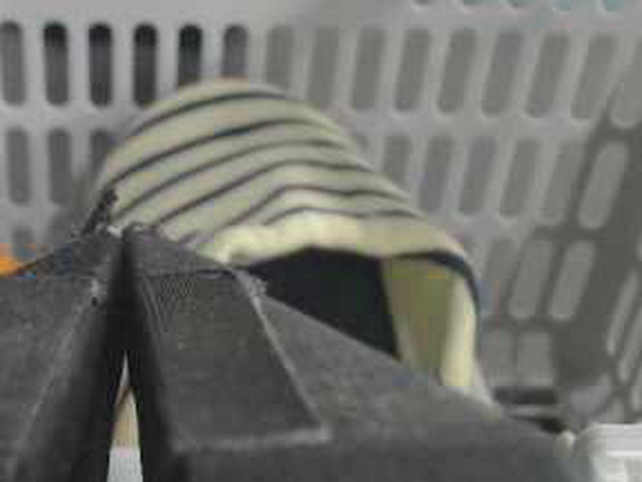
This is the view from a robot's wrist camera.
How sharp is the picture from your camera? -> Rather blurry and low-resolution.
What's farther from the viewpoint: point column 527, row 70 or the slipper at column 246, row 197? Answer in JSON. -> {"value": "point column 527, row 70"}
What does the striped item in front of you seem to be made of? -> It seems to be made of soft fabric.
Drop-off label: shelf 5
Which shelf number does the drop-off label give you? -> The label gives shelf 5.
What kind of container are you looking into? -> A pale, slotted plastic basket.
In three-dimensional space, how far apart are point column 498, row 315 and the slipper at column 246, row 197 in cm? Answer in JSON. -> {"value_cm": 18.4}
